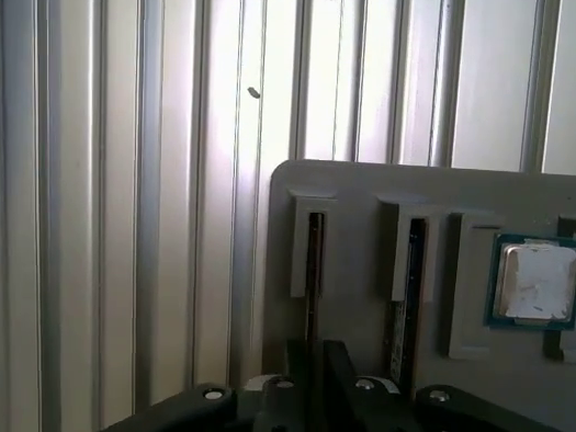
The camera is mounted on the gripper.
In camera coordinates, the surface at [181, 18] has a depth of 0.173 m.
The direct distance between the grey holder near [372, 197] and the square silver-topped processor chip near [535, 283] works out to 0.071 m.
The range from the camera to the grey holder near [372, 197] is 0.171 m.
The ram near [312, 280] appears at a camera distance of 0.170 m.
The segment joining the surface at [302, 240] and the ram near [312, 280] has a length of 0.016 m.
